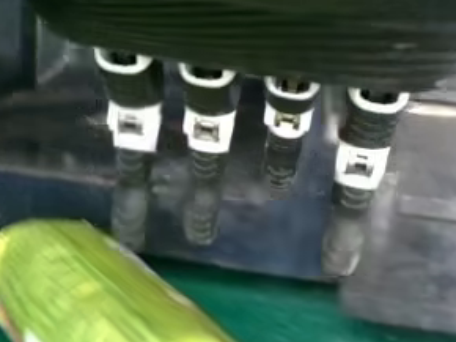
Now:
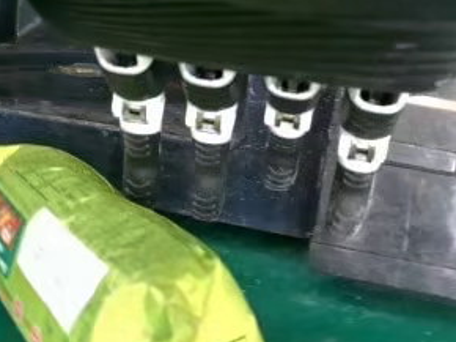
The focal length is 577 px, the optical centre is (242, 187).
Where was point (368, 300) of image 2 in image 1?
[400, 340]
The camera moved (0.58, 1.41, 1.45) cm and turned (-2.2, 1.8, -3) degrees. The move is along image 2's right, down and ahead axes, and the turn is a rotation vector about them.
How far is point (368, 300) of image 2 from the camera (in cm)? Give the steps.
In image 1: (400, 340)
Lens distortion: too large to triangulate
Estimated depth ≈ 22.5 cm
